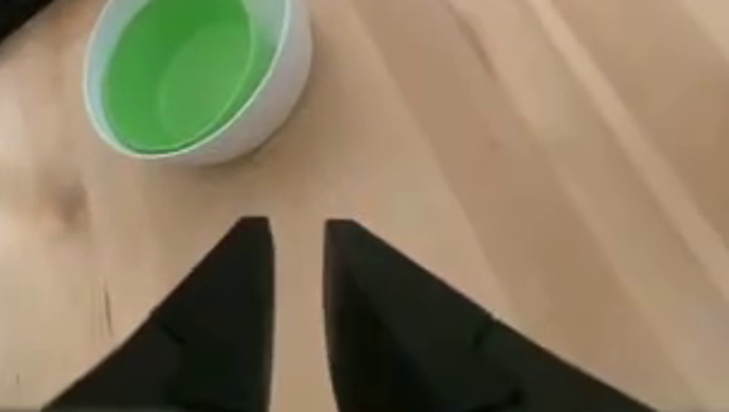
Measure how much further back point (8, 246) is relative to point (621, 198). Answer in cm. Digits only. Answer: 17.5
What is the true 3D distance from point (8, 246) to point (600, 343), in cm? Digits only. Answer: 41.9
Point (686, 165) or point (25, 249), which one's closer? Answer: point (686, 165)
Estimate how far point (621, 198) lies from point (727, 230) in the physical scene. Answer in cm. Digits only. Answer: 4.4
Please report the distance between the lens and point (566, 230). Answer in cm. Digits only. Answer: 40.0
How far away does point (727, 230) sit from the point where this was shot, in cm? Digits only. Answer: 37.1
